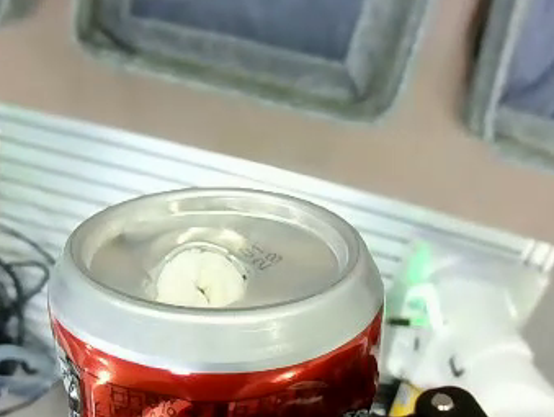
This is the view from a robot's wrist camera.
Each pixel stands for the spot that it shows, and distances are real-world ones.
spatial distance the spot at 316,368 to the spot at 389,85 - 442 mm
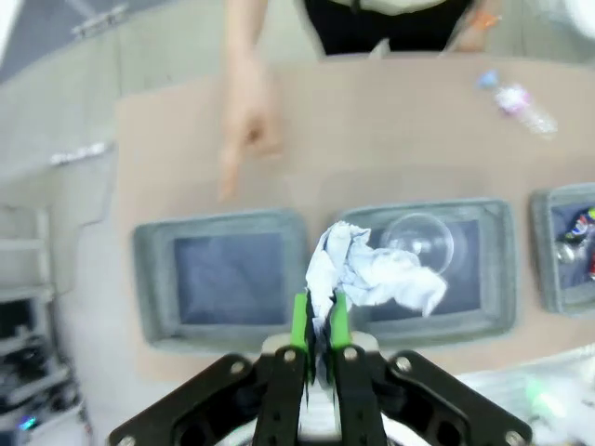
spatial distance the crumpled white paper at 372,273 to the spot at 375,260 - 6 mm
